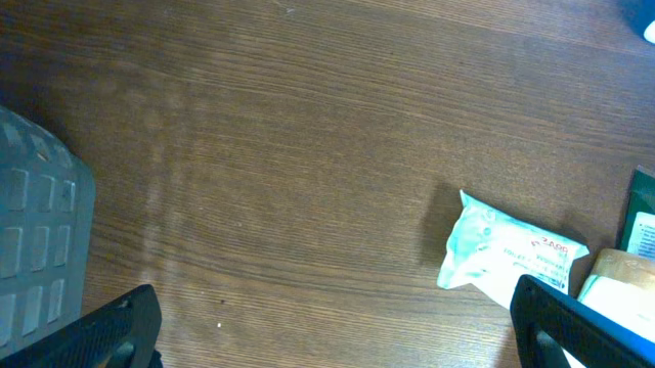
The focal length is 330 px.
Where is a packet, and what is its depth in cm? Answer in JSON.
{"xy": [501, 248], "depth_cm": 26.3}
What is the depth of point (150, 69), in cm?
29.8
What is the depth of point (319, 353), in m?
0.278
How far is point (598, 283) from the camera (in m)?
0.273
